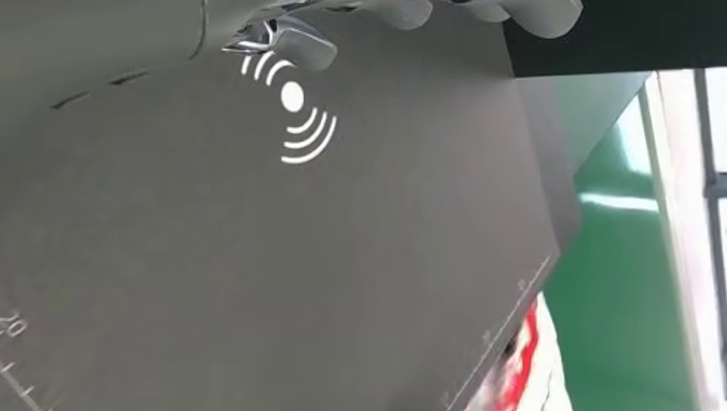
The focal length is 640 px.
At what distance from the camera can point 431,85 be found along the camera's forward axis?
333 millimetres

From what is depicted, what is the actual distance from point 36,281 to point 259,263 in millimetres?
83

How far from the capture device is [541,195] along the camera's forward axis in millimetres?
427

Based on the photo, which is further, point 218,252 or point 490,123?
point 490,123

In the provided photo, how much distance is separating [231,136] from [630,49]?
0.723 ft

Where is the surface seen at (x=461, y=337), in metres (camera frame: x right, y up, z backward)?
(0.057, -0.076, -0.368)

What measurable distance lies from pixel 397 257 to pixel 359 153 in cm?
5.9

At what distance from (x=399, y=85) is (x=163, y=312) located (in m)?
0.16

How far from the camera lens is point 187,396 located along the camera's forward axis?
231mm

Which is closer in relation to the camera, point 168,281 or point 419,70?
point 168,281

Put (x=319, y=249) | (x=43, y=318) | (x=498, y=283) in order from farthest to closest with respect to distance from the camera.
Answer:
(x=498, y=283) > (x=319, y=249) > (x=43, y=318)

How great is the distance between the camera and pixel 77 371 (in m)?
0.20

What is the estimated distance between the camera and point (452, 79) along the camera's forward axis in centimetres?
34.5

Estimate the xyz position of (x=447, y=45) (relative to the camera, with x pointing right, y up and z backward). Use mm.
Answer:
(46, 87, -340)

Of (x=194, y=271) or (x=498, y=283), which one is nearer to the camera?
(x=194, y=271)

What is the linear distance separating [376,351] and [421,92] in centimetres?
13.2

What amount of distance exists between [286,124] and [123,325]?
97 millimetres

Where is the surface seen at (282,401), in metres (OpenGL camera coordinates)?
(-0.032, -0.079, -0.265)

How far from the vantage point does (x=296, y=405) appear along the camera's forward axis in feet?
0.89

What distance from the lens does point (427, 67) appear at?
0.33 m

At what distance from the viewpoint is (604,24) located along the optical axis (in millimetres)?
331

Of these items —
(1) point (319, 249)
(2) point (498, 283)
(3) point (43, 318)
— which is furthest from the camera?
(2) point (498, 283)

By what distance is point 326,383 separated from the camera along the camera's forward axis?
286 mm
